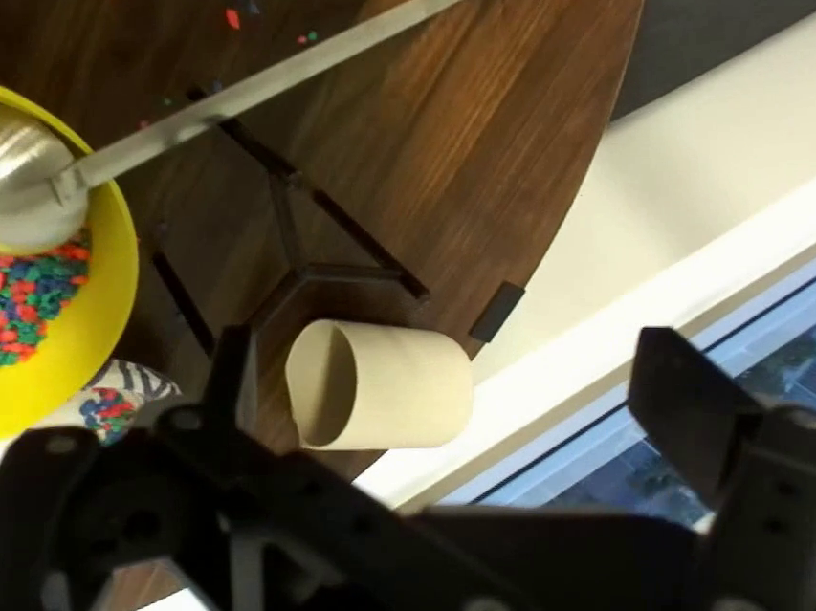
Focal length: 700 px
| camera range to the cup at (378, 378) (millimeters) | 410 |
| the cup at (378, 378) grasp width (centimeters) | 8 |
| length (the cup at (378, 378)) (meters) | 0.12 |
